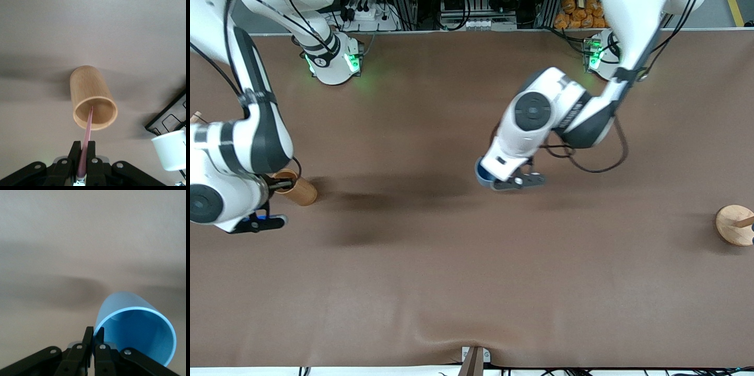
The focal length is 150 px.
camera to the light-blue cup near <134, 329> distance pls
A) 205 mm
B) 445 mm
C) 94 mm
A
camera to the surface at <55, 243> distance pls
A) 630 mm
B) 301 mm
B
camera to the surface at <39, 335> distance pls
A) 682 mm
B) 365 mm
B
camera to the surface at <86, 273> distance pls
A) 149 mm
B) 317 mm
B
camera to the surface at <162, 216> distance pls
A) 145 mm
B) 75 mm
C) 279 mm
C
